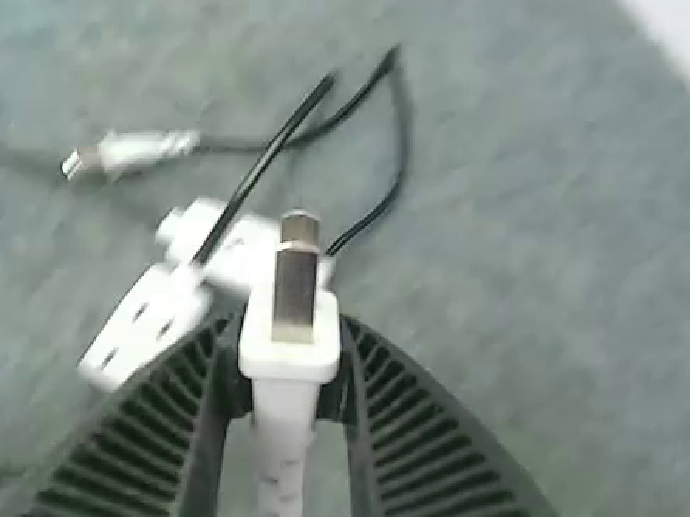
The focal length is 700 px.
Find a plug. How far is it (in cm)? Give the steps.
Pixel: (286, 294)
Edges: (243, 371), (334, 371)
Apparent size = 334 − 243 = 91 px
True size ≈ 1.5 cm
Depth = focal length × true size ÷ apparent size = 700 × 1.5 ÷ 91 = 11.5 cm
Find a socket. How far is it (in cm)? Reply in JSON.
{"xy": [138, 321], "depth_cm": 28.1}
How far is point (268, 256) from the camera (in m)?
0.302
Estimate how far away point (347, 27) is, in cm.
38.5
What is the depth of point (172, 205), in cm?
32.3
